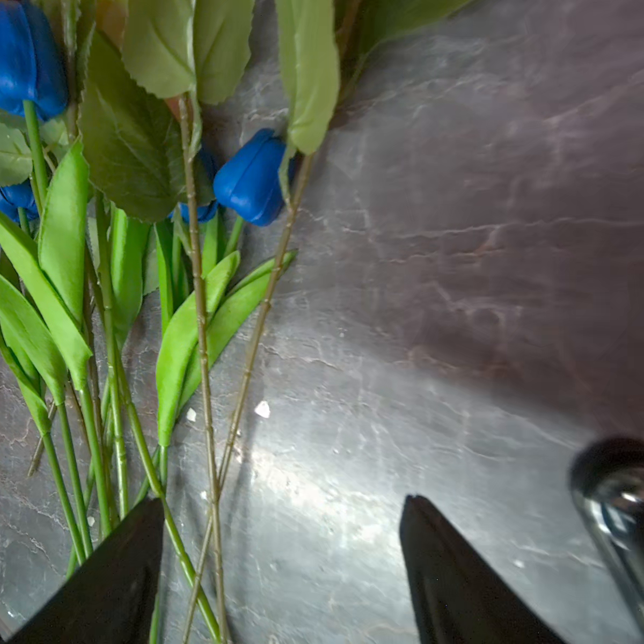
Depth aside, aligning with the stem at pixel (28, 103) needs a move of 10.9 centimetres to the left and 9.4 centimetres up.
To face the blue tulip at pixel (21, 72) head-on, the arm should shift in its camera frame up.
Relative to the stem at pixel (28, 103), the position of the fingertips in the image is lower.
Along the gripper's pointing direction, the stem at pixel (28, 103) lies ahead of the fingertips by 11.4 centimetres.
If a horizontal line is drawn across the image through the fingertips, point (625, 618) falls below it.
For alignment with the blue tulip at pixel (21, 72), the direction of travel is left.
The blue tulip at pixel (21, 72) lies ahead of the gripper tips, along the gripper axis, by 11.0 centimetres.
